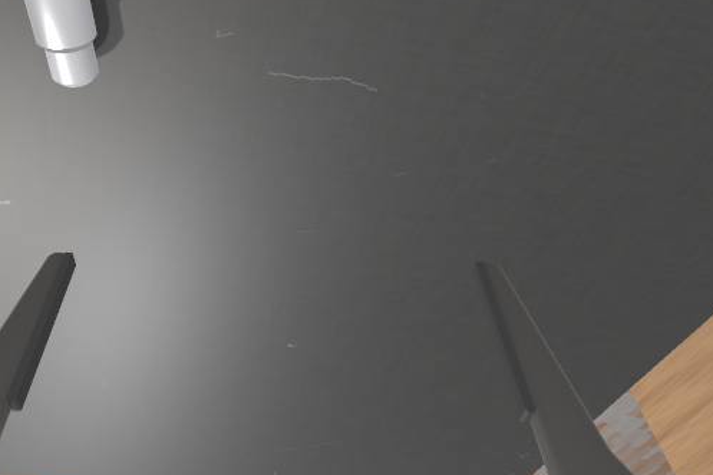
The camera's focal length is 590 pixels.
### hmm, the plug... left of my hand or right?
left

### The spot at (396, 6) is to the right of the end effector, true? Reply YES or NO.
YES

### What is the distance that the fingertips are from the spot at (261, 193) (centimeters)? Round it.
approx. 9cm

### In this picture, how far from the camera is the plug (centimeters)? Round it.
approx. 16cm

